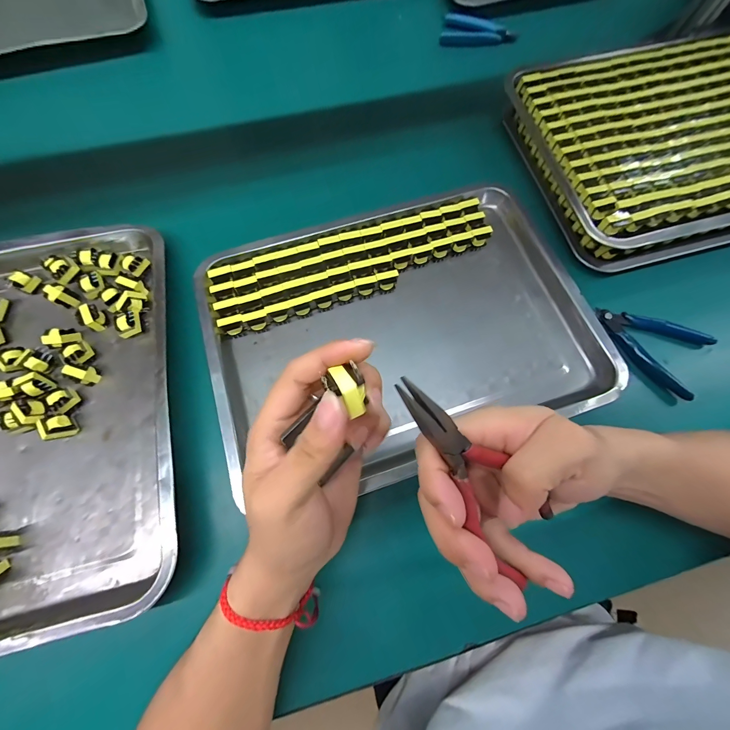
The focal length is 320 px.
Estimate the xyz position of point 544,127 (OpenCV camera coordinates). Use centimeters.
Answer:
(21.5, -28.5, 38.4)

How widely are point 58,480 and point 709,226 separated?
0.718 meters

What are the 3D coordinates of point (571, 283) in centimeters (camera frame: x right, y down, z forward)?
(22.6, -8.9, 34.9)

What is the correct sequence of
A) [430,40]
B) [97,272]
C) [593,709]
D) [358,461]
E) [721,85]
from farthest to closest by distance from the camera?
1. [430,40]
2. [721,85]
3. [97,272]
4. [593,709]
5. [358,461]

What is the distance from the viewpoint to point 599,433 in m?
0.203

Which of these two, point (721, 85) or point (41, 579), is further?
point (721, 85)

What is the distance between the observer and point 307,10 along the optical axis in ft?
1.770

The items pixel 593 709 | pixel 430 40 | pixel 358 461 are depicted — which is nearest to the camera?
pixel 358 461

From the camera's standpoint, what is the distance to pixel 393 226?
0.366 m

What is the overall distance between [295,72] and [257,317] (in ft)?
1.909

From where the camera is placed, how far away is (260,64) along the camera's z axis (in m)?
0.592

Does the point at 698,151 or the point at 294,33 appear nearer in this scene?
the point at 698,151

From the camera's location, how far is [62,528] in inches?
11.17

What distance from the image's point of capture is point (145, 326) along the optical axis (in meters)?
0.346

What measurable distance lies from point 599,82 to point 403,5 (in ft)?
1.134

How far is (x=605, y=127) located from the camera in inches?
14.93

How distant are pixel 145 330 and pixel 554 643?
1.767 feet

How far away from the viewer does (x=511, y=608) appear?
0.152 meters

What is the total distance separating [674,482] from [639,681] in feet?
0.596

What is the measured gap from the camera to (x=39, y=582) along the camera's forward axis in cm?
27.2

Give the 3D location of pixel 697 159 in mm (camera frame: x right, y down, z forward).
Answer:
(379, -234, 365)

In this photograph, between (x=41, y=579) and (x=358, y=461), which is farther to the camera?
(x=41, y=579)

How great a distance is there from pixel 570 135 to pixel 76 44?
28.65 inches
